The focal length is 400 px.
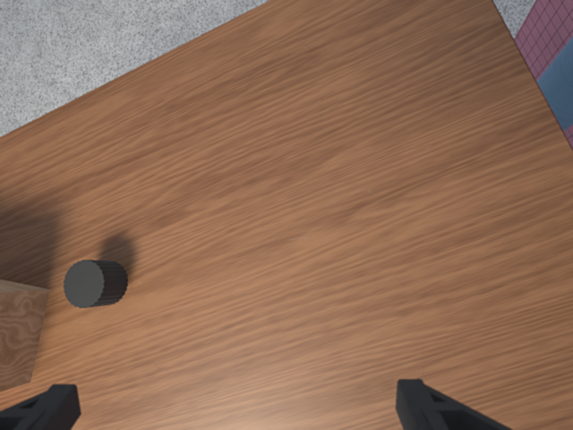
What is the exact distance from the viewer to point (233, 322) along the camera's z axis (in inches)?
11.85

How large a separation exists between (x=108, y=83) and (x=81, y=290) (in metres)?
0.185

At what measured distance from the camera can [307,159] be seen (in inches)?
11.99

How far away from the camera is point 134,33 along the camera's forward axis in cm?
136.0

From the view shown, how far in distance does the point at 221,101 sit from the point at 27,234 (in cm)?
21.4

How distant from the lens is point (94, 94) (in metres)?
0.361

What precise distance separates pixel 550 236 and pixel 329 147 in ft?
0.521

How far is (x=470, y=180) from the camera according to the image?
27.4cm

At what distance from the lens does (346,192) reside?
29.4 cm

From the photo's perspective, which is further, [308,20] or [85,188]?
[85,188]

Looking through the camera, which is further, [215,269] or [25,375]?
[25,375]

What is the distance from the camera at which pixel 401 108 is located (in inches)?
11.51

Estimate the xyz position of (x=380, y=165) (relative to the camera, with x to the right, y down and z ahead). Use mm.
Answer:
(68, -36, 291)

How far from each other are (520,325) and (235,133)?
0.246 m

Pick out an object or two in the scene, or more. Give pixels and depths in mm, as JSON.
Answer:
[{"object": "cap", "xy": [95, 283], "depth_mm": 301}]

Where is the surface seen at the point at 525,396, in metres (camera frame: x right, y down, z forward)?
(0.150, 0.114, 0.249)

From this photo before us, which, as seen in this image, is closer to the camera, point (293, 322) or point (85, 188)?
point (293, 322)

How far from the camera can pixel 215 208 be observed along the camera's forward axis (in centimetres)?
31.7
